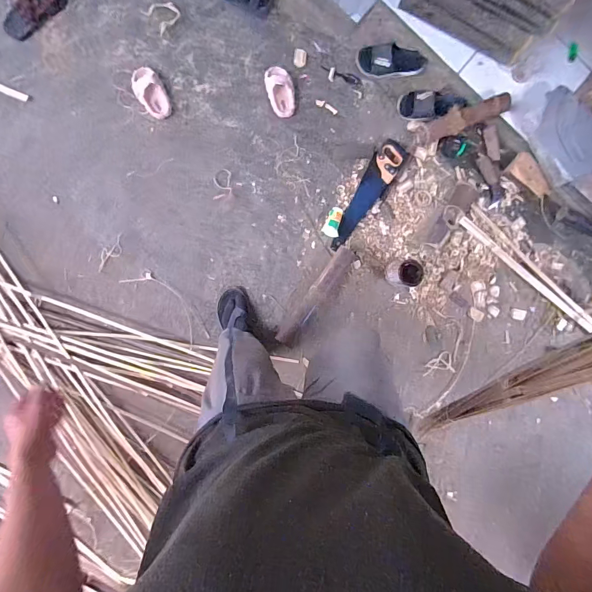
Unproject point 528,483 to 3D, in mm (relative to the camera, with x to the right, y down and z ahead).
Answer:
(953, 768, 1550)

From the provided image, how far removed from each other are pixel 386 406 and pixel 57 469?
4.205ft

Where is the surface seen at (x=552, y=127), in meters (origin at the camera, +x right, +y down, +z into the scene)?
(0.987, -0.650, 1.459)

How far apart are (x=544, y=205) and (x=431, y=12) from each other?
2.844 feet

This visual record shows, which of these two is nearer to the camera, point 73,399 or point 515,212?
point 73,399

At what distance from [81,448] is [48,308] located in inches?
19.88

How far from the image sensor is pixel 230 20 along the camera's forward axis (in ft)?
4.653

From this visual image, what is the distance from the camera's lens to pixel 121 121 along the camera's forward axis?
4.525 ft

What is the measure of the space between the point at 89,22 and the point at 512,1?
1.463 metres

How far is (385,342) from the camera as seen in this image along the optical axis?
5.011 ft

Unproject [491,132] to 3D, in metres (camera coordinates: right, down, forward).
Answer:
(0.776, -0.649, 1.502)

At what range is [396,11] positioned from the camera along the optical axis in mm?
1433

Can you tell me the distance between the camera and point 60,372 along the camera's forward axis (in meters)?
1.317

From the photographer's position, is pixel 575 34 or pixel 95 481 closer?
pixel 95 481

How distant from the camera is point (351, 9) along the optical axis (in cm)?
143.7

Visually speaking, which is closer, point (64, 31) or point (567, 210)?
point (64, 31)

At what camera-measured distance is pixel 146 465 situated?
1367 millimetres

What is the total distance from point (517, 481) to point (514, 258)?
3.013ft

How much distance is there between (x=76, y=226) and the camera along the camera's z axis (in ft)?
4.506

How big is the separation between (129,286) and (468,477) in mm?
1549

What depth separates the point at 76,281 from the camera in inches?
53.62
